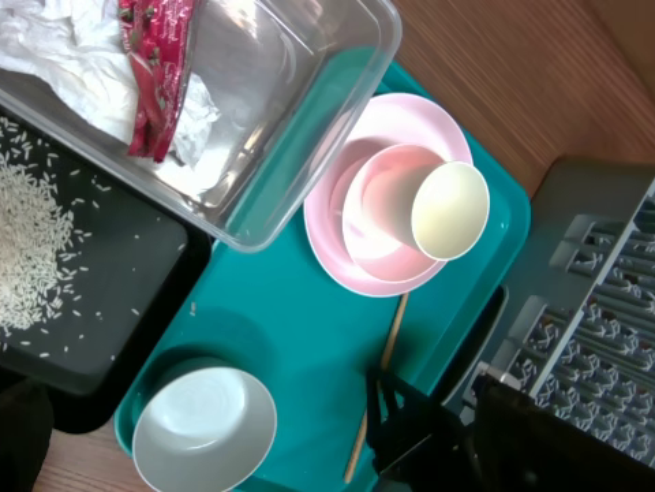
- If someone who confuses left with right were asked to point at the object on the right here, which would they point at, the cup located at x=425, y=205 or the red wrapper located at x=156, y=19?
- the red wrapper
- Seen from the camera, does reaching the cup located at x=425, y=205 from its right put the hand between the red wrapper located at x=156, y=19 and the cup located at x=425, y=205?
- no
